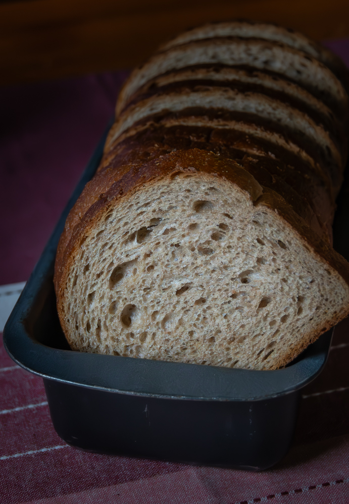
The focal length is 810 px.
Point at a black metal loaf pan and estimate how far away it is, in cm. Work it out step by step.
Position in the image: (155, 387)
Endpoints: (6, 329), (289, 443)
Size in pixels = sqrt((289 - 6)^2 + (443 - 329)^2) = 305 px
Physical size: about 12.0 cm
Depth = focal length * physical size / size in pixels = 810 * 12.0 / 305 = 31.9 cm
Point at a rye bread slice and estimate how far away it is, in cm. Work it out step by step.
Position in the image: (250, 81)
Endpoints: (148, 81), (347, 119)
Size in pixels = sqrt((347 - 148)^2 + (119 - 81)^2) = 203 px
Physical size: about 9.8 cm
Depth = focal length * physical size / size in pixels = 810 * 9.8 / 203 = 39.1 cm
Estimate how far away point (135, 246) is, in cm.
33.0
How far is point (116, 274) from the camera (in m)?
0.34
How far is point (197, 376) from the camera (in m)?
0.31
